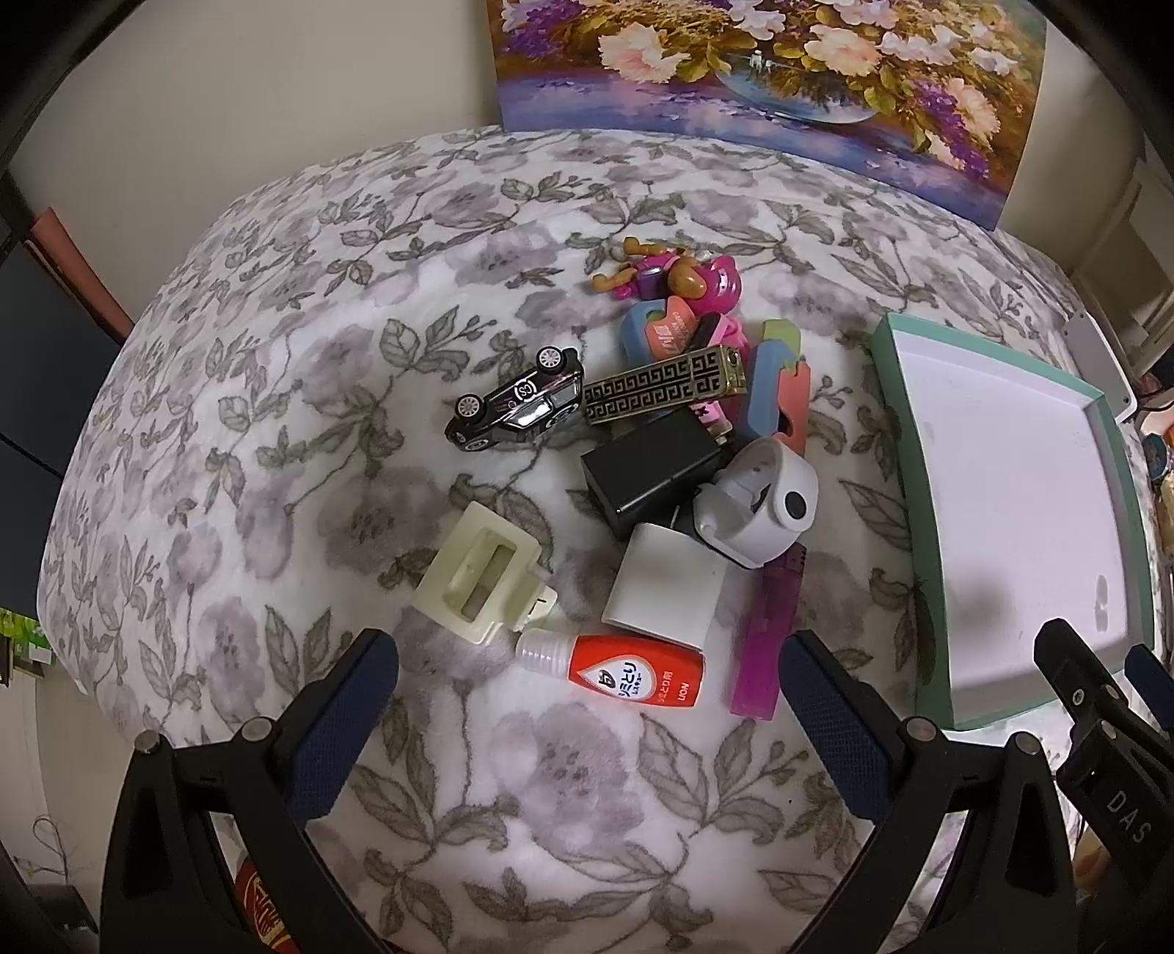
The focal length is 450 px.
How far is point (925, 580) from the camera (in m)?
0.168
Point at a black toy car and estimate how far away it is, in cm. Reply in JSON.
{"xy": [518, 408], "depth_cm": 20.0}
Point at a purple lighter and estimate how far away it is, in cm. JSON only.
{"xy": [767, 639], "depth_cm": 17.4}
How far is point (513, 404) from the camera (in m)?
0.200
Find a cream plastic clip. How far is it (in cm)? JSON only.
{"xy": [481, 577], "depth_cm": 19.4}
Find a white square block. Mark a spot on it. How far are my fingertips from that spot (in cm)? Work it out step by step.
Where the fingertips would meet: at (584, 621), depth ≈ 13.1 cm
White square block: at (665, 591), depth ≈ 16.8 cm
Forward = object depth - fingertip depth = 16.8 - 13.1 = 3.7 cm
Right of the fingertips ≈ 3.1 cm
Down from the fingertips ≈ -0.1 cm
Distance = √(forward² + right² + down²) = √(3.7² + 3.1² + (-0.1)²) = 4.8 cm
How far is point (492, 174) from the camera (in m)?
0.330
